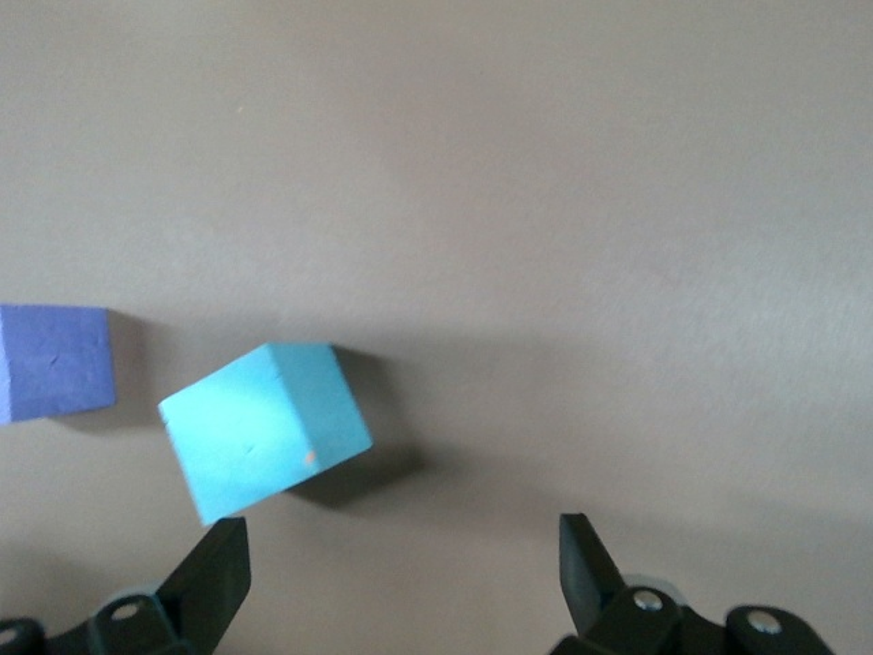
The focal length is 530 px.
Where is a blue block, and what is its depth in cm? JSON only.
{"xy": [274, 419], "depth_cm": 21.9}
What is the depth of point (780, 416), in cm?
22.5
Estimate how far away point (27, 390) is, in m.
0.260
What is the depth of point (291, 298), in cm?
28.2
